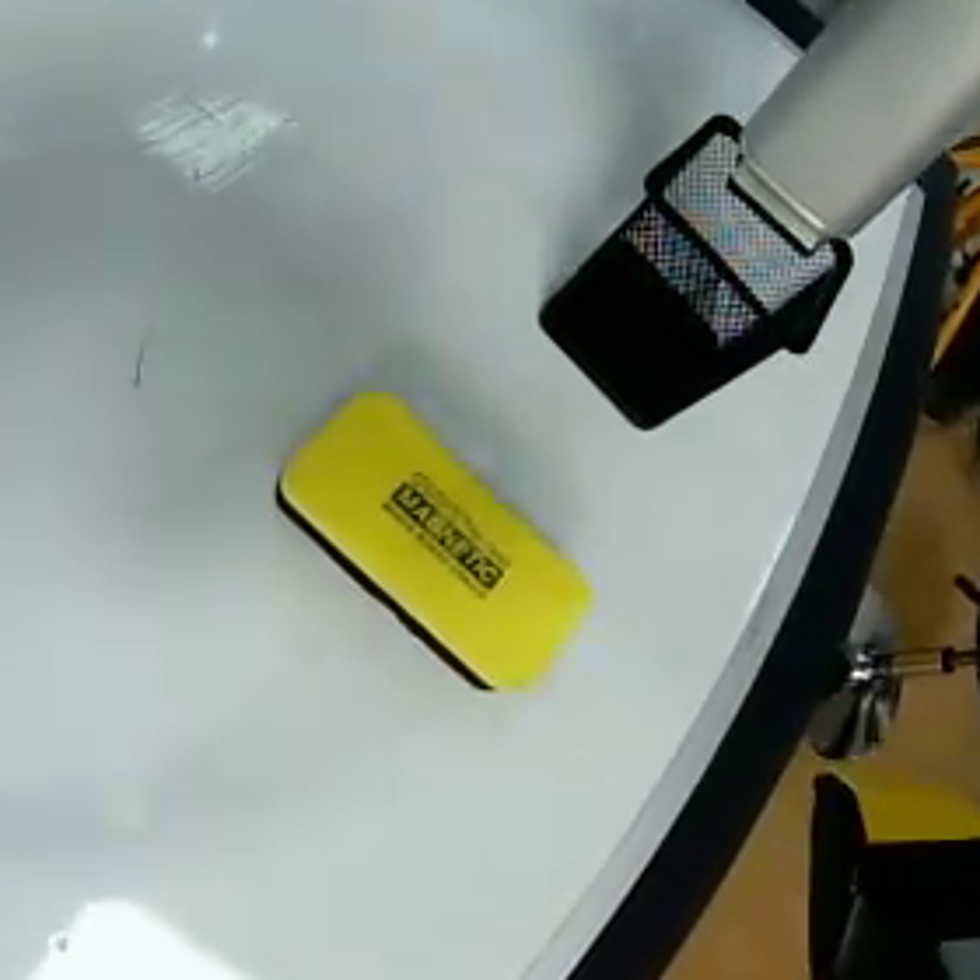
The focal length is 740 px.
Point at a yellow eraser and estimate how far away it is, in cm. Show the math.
Location: (376, 491)
Edge pixels: (319, 433), (551, 656)
Apparent size = √((551 − 319)² + (656 − 433)²) = 322 px
True size ≈ 10.9 cm
Depth = focal length × true size ÷ apparent size = 740 × 10.9 ÷ 322 = 25.0 cm
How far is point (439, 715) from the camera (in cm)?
25.1
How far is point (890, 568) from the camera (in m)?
1.368
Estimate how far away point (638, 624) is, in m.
0.282
